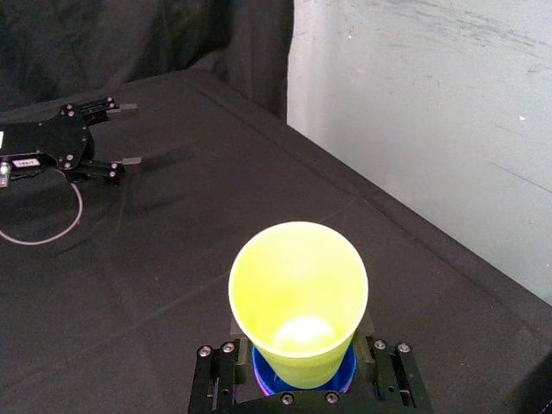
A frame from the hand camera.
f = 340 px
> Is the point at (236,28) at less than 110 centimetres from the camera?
Yes
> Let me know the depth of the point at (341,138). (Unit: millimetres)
908 millimetres or so.
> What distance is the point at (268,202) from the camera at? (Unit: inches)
It's about 17.9 inches away.
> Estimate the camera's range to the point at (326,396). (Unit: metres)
The camera is 0.119 metres from the point at (326,396).
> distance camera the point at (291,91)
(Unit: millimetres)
1019 millimetres from the camera.
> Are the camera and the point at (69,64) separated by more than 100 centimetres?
No
